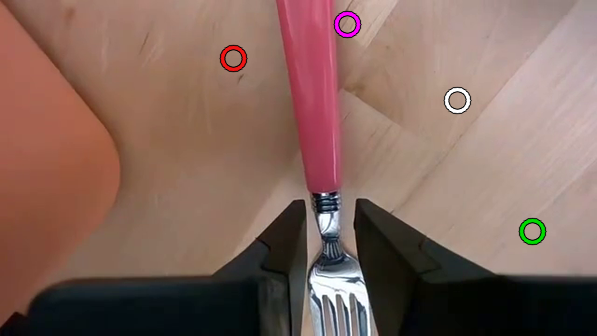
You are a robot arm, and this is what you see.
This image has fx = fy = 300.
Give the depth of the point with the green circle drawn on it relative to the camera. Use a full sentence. The camera sees the point with the green circle drawn on it at a depth of 12.0cm.
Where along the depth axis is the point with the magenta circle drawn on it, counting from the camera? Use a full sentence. Along the camera's viewing axis, the point with the magenta circle drawn on it is 10.1cm out.
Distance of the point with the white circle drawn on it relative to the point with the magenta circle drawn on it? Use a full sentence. The segment joining the point with the magenta circle drawn on it and the point with the white circle drawn on it has a length of 4.6cm.
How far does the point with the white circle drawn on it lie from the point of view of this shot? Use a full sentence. From the lens, the point with the white circle drawn on it is about 10.6cm away.
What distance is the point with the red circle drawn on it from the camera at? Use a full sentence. In camera coordinates, the point with the red circle drawn on it has a depth of 10.8cm.
